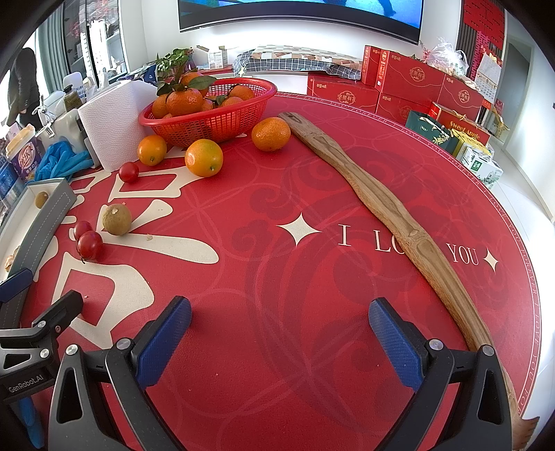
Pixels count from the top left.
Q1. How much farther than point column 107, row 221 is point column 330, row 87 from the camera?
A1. About 86.7 cm.

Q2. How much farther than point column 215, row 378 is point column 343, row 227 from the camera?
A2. About 5.9 cm.

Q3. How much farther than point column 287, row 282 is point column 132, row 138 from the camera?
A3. About 6.4 cm.

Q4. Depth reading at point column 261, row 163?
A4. About 19.1 cm.

